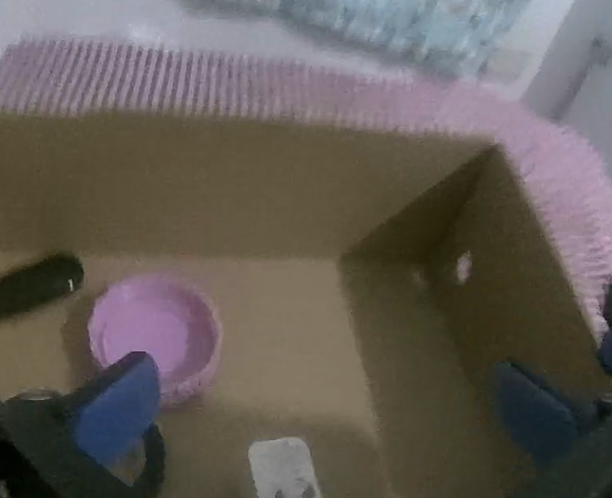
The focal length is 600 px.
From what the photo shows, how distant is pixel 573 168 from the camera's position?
51.1 cm

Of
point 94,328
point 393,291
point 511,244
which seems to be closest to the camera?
point 94,328

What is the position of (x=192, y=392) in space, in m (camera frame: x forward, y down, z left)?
(0.289, 0.071, 0.056)

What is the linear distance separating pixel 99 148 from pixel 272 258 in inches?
5.10

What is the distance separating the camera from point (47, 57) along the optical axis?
0.45 m

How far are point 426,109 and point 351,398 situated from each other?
0.29 metres

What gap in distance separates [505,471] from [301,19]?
80.7cm

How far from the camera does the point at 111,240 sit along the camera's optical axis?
335mm

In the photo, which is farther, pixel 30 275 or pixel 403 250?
pixel 403 250

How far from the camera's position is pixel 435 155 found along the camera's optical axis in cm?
33.0

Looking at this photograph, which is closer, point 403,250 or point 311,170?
point 311,170

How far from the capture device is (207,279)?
349 mm

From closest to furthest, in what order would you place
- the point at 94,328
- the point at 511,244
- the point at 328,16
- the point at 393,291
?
the point at 94,328, the point at 511,244, the point at 393,291, the point at 328,16

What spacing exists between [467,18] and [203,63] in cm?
61.7

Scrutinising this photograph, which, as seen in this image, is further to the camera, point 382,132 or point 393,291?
point 393,291

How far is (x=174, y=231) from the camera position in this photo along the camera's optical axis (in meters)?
0.34

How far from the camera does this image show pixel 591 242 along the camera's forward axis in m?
0.45

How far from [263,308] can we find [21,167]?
0.511 feet

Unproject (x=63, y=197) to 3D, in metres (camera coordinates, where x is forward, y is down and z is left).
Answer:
(0.305, -0.027, 0.130)

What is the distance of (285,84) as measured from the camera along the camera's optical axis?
0.51 meters

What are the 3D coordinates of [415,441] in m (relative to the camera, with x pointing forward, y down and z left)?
(0.305, 0.102, -0.057)

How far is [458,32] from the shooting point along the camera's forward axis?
963 mm

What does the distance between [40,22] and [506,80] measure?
85.0 cm
